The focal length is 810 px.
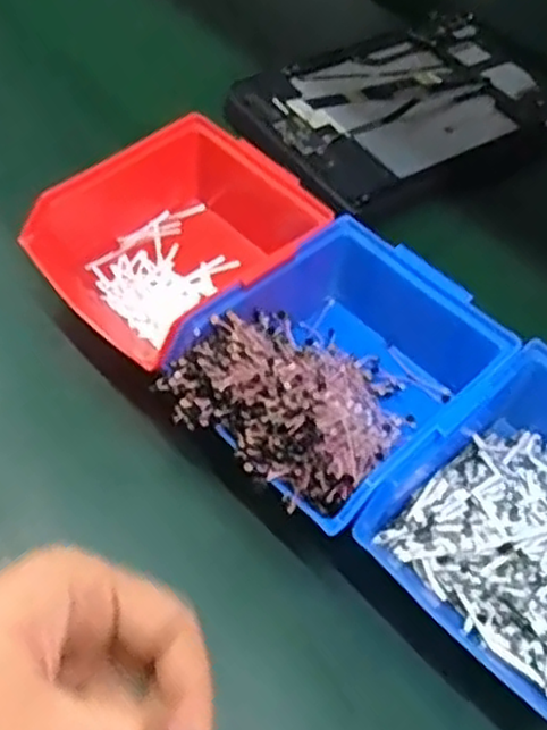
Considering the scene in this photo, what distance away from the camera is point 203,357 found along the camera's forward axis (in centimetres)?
38.9

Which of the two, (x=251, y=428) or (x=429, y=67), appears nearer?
(x=251, y=428)

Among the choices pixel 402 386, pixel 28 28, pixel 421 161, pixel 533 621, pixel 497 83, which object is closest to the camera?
pixel 533 621

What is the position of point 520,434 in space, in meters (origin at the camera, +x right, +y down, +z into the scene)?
(0.130, 0.036, 0.434)

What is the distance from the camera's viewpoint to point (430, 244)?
550 mm

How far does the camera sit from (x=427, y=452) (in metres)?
0.36

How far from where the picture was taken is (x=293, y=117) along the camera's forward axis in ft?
1.87

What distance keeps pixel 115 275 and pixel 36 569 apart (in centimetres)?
24.8

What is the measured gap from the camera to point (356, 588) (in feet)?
1.28

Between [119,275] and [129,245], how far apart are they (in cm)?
2.4

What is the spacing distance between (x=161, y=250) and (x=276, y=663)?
0.24 meters

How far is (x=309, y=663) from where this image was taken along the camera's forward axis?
38.6 centimetres

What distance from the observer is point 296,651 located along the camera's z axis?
39.0cm

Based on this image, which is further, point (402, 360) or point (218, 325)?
point (402, 360)

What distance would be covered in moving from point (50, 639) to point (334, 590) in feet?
0.57

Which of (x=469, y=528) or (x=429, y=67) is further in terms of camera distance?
(x=429, y=67)

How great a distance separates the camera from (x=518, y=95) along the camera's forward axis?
2.018 ft

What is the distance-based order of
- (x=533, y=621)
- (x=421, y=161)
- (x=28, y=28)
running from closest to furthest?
(x=533, y=621)
(x=421, y=161)
(x=28, y=28)

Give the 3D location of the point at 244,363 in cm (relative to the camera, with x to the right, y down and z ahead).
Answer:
(-1.4, -0.1, 39.6)

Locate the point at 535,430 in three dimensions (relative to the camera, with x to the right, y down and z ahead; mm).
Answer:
(139, 35, 438)

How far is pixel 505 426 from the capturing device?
1.458 feet

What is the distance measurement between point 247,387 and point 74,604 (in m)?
0.15

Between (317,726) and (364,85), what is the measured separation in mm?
447
